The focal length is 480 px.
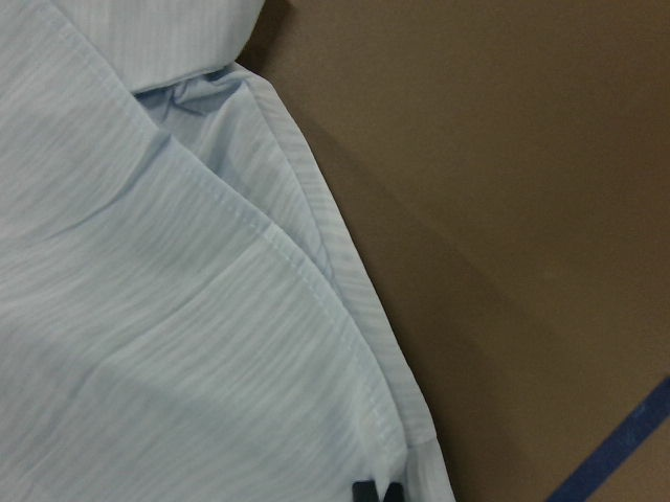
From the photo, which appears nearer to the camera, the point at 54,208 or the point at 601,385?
the point at 601,385

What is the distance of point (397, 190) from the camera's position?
19.0cm

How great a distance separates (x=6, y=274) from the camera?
0.688 ft

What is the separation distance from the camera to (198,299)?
0.198 m

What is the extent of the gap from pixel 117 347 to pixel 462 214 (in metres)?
0.150

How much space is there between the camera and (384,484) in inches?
6.14

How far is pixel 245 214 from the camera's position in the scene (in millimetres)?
196

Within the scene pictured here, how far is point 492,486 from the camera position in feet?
0.596

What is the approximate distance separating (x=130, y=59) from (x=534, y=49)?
0.541 ft

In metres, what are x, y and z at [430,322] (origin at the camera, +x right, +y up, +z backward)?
(0.036, -0.028, -0.187)

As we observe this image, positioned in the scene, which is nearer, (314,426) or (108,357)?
(314,426)

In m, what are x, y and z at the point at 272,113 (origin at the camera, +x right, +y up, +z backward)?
(-0.026, 0.055, -0.196)

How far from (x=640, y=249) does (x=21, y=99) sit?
0.261 meters

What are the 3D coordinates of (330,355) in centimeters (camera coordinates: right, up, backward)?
(-0.2, -3.9, -17.8)

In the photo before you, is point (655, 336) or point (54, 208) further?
point (54, 208)

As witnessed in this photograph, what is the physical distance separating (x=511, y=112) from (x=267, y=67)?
0.099 meters

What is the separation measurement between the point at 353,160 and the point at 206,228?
66 mm

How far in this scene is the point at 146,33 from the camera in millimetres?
205

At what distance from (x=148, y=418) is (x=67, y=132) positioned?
126 mm

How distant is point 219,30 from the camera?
0.649ft

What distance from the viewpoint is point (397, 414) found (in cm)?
16.3
